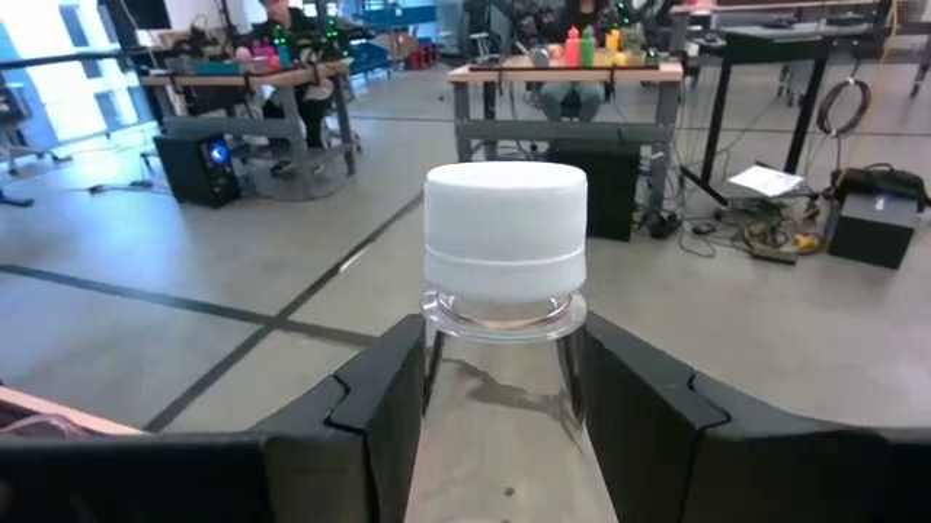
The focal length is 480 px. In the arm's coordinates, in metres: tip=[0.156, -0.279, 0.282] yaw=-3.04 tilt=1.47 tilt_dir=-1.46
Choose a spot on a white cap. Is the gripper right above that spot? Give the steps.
White cap: pixel (506, 231)
Going straight down, the gripper lands at: (508, 337)
Gap right in the picture ≈ 0.001 m
Gap up in the picture ≈ -0.001 m
Picture right, in the arm's axes = (cos(yaw), sin(yaw)) = (cos(-3.04), sin(-3.04)) = (-0.995, -0.101)
Picture up, in the arm's axes = (-sin(yaw), cos(yaw)) = (0.101, -0.995)
Move = gap right * picture right + gap up * picture up = 0.001 * (-0.995, -0.101) + (-0.001) * (0.101, -0.995) = (-0.001, 0.001) m
Goal = tip + move = (0.156, -0.279) + (-0.001, 0.001) = (0.155, -0.278) m
Length of the move = sqrt((-0.001)^2 + 0.001^2) = 0.001 m
Lined up (within 0.02 m)? 0.001 < 0.02, so yes
